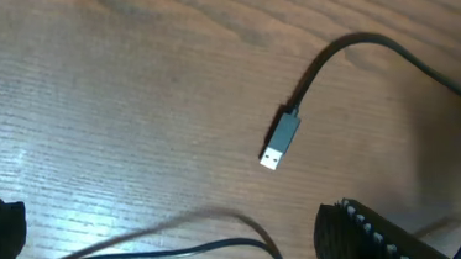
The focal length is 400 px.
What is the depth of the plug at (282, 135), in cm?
28.3
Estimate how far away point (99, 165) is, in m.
0.259
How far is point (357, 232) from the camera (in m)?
0.083
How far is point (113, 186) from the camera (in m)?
0.263
